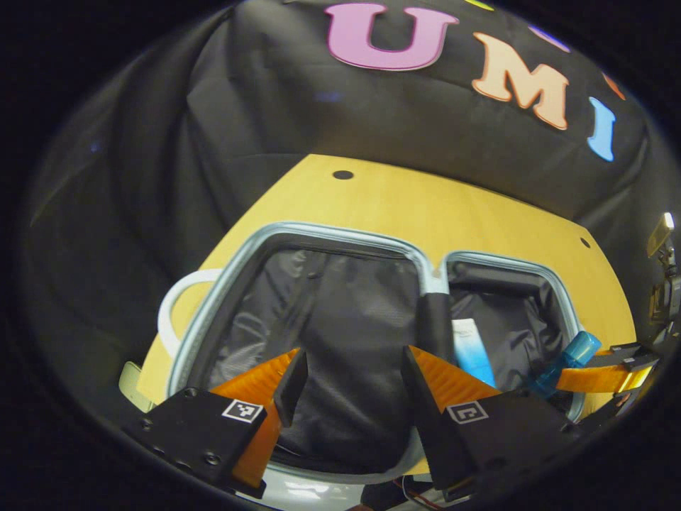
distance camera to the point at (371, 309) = 0.241 m
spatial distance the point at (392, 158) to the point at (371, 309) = 0.514 m
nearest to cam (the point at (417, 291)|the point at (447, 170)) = the point at (417, 291)
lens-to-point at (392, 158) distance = 0.572 m
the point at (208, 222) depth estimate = 0.721 m
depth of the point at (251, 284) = 0.257 m
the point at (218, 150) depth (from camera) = 0.577 m
